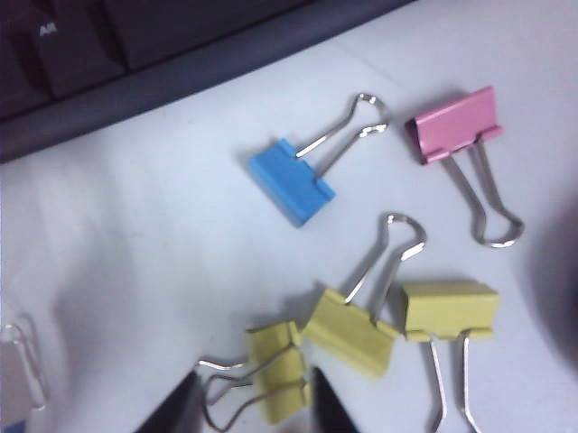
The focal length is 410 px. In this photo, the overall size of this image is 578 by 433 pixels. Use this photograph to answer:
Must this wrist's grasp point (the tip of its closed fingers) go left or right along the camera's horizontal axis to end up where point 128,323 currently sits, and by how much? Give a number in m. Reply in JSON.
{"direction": "left", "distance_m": 0.044}

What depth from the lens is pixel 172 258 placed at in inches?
5.26

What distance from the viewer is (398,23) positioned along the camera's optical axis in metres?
0.140

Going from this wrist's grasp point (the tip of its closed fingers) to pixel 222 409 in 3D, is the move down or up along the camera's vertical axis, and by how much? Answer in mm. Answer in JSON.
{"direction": "down", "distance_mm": 21}

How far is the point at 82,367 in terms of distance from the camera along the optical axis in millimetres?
130

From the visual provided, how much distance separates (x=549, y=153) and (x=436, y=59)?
0.156 ft

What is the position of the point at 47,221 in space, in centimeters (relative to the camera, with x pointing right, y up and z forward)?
(-8.3, -0.1, 13.7)

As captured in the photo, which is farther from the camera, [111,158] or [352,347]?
[111,158]

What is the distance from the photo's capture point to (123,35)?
4.74 inches

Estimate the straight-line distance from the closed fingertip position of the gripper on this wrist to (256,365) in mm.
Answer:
27

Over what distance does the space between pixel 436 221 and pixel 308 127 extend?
0.052 meters

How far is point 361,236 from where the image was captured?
131 millimetres

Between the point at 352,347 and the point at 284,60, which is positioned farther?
the point at 284,60

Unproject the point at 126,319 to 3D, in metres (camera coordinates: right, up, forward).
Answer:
(-0.054, -0.033, 0.132)

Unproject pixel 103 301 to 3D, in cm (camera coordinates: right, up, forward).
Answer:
(-6.2, -2.7, 13.3)

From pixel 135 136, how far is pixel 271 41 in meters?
0.056

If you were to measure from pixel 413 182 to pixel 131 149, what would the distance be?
94mm

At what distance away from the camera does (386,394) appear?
12.5 centimetres

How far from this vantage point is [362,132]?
0.134m

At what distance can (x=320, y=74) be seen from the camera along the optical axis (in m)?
0.139

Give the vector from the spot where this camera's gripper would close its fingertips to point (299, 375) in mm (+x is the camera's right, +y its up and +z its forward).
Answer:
(10, -9, 27)

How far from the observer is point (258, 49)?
0.127 meters
